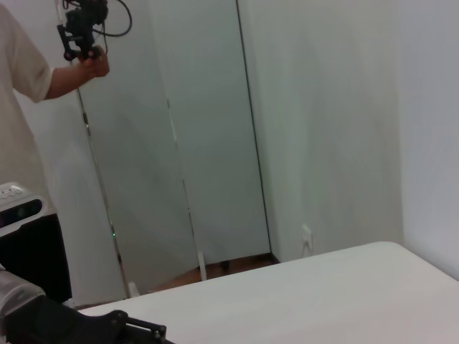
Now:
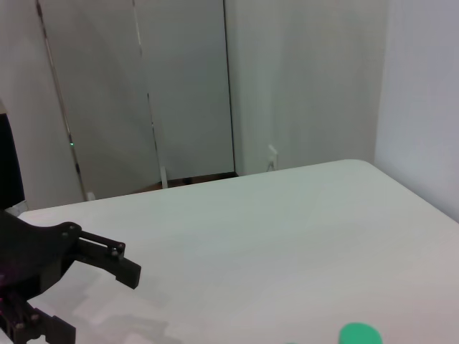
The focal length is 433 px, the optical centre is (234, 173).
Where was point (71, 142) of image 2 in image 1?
[113, 233]
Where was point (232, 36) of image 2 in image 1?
[259, 126]
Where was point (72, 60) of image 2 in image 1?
[115, 158]
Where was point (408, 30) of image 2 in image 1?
[416, 123]
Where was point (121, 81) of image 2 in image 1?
[159, 173]
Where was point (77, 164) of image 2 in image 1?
[118, 254]
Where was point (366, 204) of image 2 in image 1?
[398, 287]
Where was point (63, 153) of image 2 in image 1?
[106, 245]
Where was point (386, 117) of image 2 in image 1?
[409, 200]
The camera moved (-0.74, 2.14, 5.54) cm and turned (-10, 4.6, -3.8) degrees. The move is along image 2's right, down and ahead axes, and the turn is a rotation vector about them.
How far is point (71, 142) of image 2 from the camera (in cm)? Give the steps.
Same point in image 1: (113, 233)
Lens distortion: small
Corrected for the turn = (113, 233) rotated by (10, -4.6, 3.8) degrees = (74, 148)
Parallax in y = 148 - 142 = 6 px, too small to triangulate
Depth ~ 167.7 cm
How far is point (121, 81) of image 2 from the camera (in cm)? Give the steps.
Same point in image 1: (159, 173)
Lens distortion: small
Corrected for the turn = (159, 173) rotated by (10, -4.6, 3.8) degrees = (124, 90)
Parallax in y = 90 - 81 = 9 px, too small to triangulate
Depth ~ 160.9 cm
